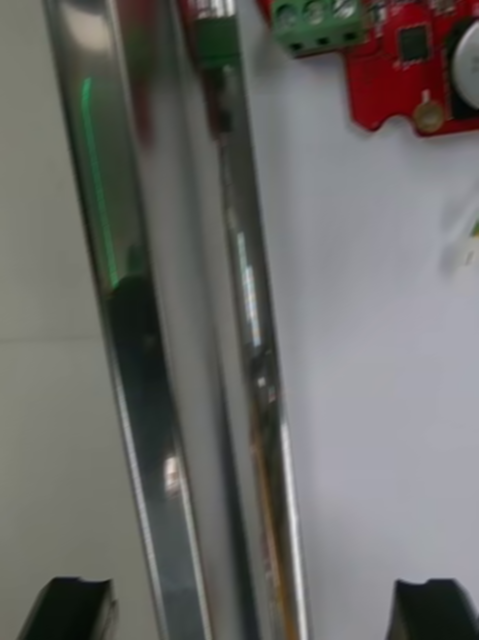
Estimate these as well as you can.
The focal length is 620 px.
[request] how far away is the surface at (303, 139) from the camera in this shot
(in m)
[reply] 0.126 m
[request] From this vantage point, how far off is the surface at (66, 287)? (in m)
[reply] 0.142 m
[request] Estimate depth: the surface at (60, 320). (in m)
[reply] 0.145 m
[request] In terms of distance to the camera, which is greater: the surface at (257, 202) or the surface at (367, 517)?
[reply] The surface at (367, 517)
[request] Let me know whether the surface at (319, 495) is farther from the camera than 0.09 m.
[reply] Yes
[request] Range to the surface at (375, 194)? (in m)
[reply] 0.128 m
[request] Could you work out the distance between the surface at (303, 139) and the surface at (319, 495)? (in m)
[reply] 0.085 m
